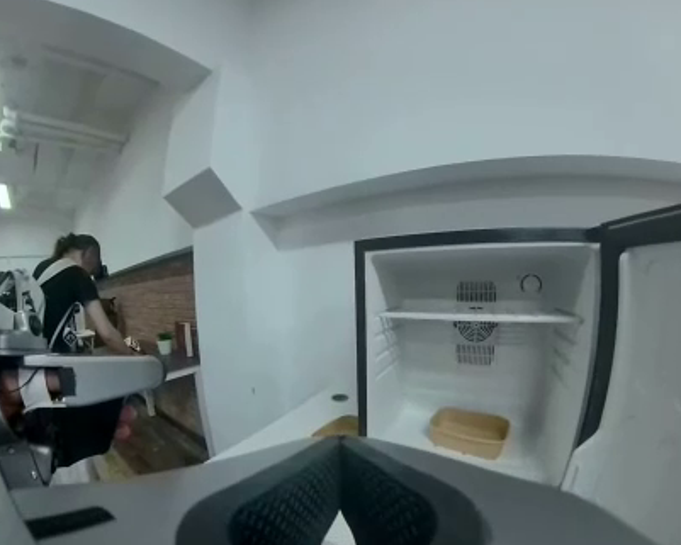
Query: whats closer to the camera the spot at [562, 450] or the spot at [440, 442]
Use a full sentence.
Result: Of the spot at [562, 450] and the spot at [440, 442], the shallower in depth is the spot at [562, 450].
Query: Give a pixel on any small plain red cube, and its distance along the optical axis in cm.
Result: The camera can't see the small plain red cube from here.
